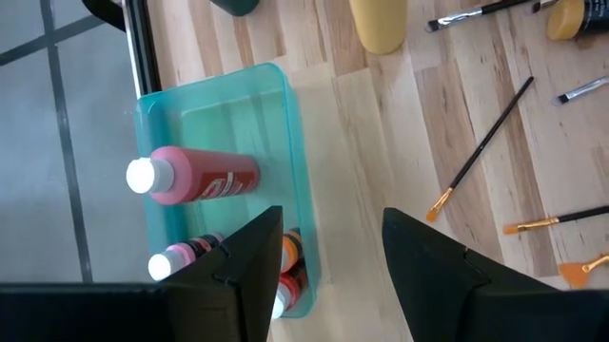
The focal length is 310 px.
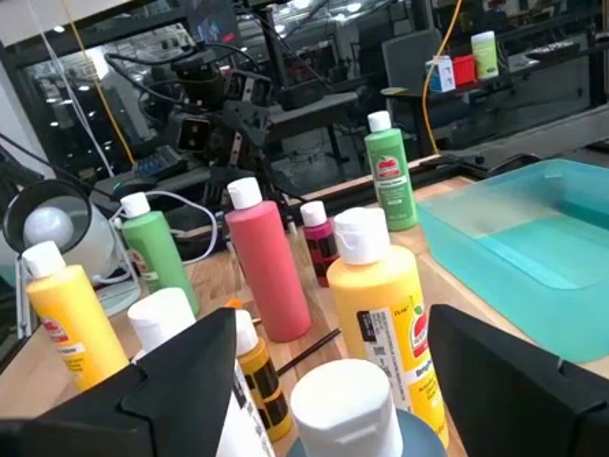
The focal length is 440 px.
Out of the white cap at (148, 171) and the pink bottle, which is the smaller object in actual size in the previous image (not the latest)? The white cap
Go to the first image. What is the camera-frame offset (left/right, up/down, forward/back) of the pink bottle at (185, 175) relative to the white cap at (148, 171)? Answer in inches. 0.7 inches to the right; 0.1 inches down; 0.8 inches forward
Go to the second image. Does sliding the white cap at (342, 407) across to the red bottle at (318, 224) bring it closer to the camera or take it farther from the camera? Farther
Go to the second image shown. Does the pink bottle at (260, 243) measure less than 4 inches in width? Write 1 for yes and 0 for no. 1
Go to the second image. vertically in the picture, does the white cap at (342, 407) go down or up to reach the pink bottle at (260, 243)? Up
